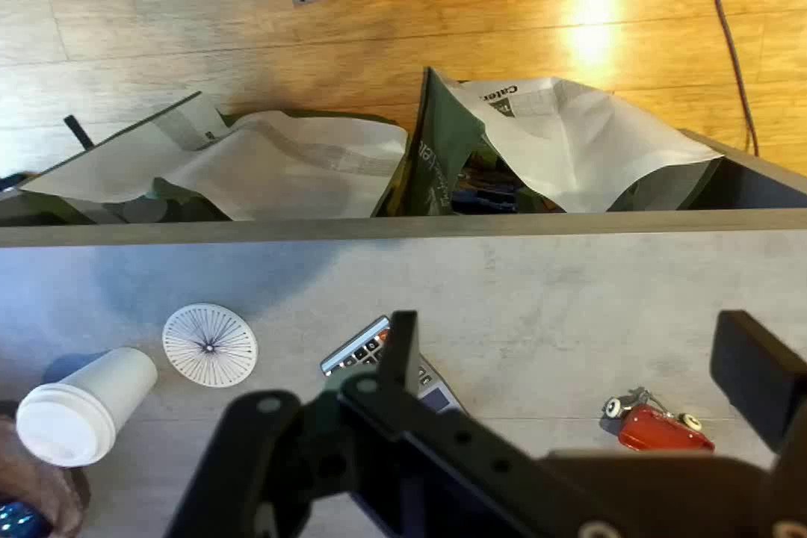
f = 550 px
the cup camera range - 500 mm
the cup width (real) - 84 mm
